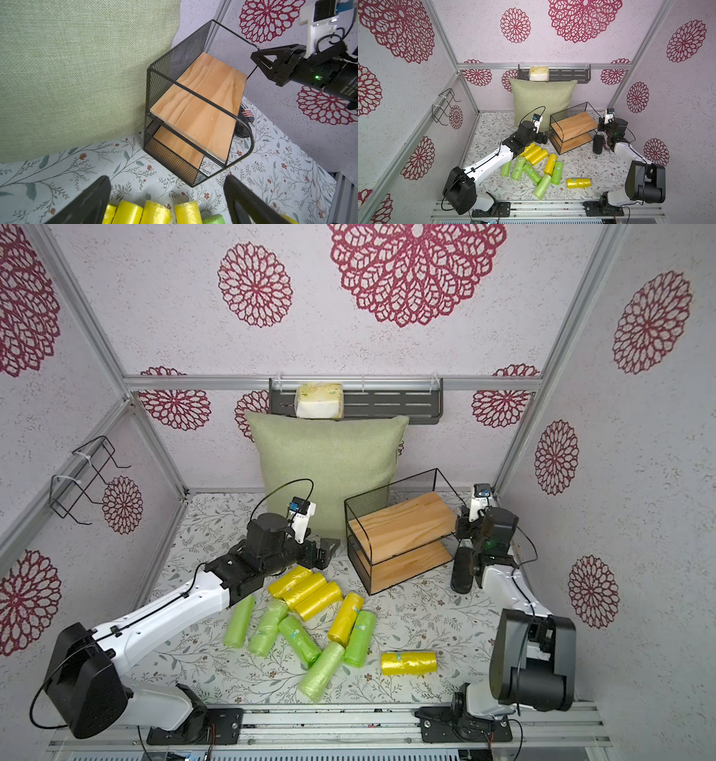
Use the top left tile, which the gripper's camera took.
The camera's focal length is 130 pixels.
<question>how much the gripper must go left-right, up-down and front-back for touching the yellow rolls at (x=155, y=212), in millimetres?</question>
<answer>29 left / 186 down / 71 forward</answer>
